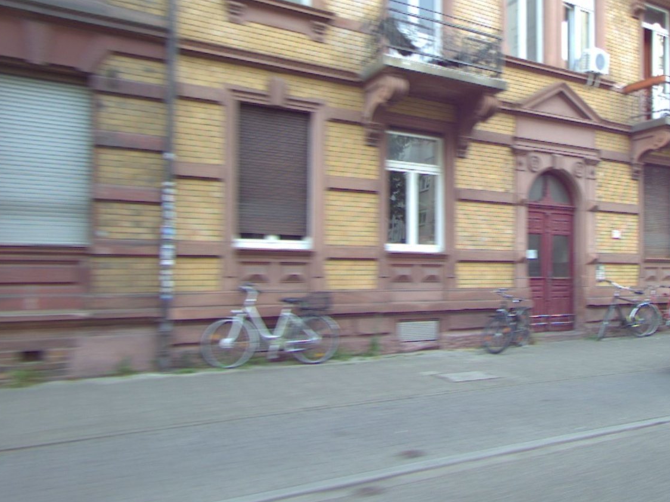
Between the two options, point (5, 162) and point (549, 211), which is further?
point (549, 211)

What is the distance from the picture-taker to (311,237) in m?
9.35

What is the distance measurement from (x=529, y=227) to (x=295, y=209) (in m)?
4.98

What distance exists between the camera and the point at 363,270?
972 centimetres

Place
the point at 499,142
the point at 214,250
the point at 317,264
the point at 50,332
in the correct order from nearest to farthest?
1. the point at 50,332
2. the point at 214,250
3. the point at 317,264
4. the point at 499,142

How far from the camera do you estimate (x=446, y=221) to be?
10.3m

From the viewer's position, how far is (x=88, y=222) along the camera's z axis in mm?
8285

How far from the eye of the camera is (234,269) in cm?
893

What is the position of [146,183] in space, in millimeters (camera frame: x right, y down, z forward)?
(-2508, -889, 8468)

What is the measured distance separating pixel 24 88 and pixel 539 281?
9.14m

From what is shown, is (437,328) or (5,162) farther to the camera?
(437,328)

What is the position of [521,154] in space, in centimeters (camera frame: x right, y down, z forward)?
(362, -181, 1103)

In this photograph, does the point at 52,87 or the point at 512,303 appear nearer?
the point at 52,87

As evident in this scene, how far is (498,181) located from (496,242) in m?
1.11

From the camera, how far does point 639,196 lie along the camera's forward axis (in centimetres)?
1257

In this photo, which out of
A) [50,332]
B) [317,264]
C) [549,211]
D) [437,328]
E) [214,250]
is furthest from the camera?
[549,211]

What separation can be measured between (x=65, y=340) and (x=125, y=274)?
104cm

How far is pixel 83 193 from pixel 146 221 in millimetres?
823

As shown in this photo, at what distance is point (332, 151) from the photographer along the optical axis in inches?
374

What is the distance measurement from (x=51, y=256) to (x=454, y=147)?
253 inches

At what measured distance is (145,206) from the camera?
849 cm

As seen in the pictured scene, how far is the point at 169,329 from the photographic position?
27.7 feet

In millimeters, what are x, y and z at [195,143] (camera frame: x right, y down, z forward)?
(-1928, -1465, 8747)
